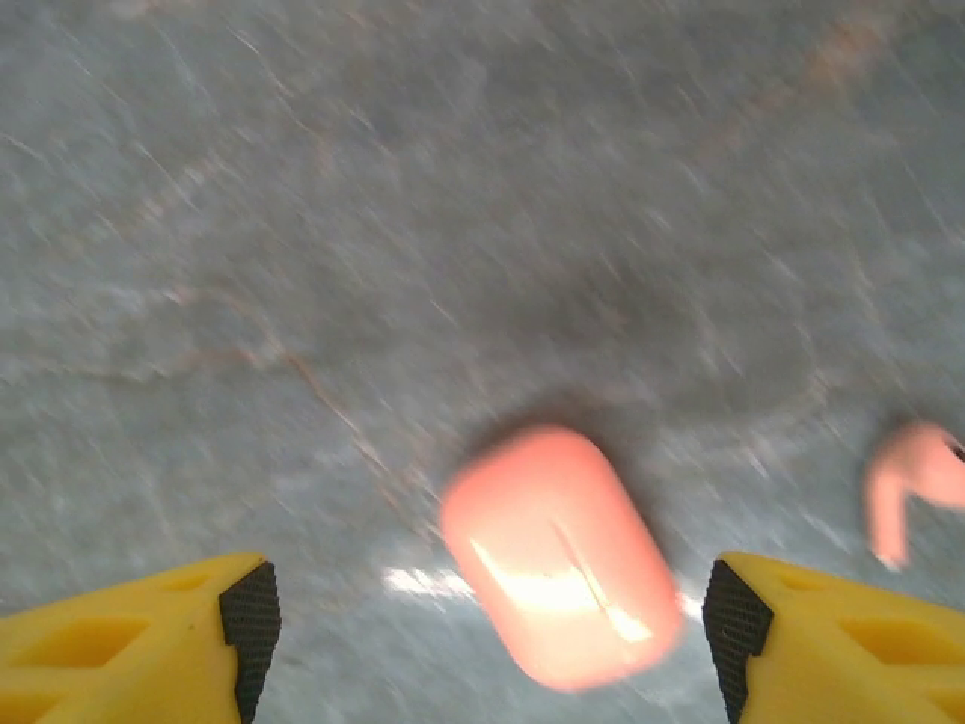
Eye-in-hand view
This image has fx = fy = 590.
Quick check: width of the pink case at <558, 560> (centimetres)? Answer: Approximately 4 cm.
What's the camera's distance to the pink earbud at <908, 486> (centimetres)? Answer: It's about 13 cm away.
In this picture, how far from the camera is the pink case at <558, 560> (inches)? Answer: Close to 5 in.
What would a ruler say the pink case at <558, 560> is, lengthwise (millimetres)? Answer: It measures roughly 61 mm.
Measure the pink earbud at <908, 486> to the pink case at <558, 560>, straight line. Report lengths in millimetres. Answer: Close to 78 mm.
